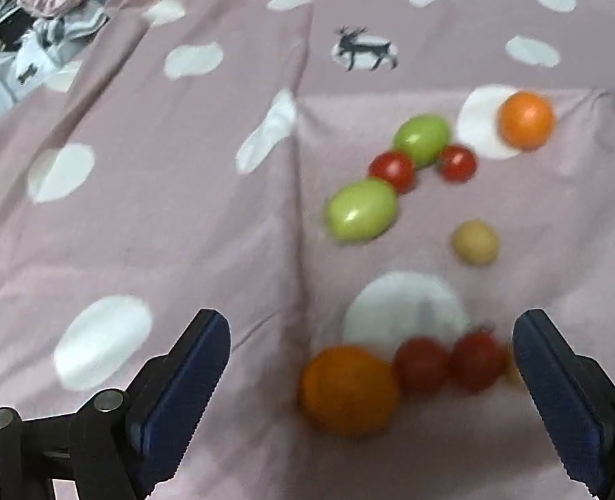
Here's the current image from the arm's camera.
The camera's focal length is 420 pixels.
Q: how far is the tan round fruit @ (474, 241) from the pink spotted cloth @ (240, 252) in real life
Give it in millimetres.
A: roughly 136 mm
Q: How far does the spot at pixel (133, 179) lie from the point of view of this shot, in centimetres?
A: roughly 31.4 cm
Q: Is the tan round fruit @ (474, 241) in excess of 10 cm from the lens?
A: yep
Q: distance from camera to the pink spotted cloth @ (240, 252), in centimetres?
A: roughly 24.0 cm
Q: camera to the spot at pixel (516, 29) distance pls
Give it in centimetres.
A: roughly 42.6 cm
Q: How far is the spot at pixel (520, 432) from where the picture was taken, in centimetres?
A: roughly 17.5 cm
